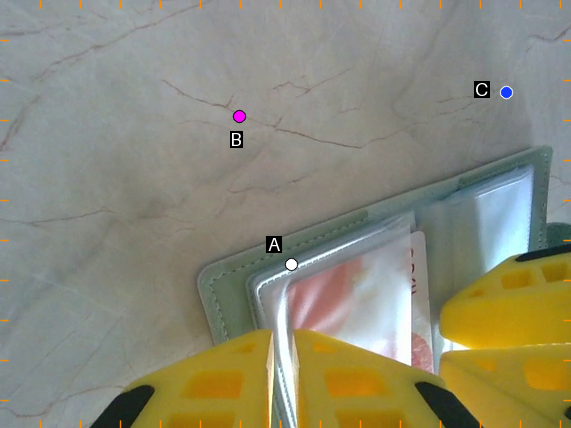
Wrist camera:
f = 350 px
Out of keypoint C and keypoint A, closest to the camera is keypoint A.
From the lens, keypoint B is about 91 millimetres away.
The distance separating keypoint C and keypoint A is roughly 112 millimetres.
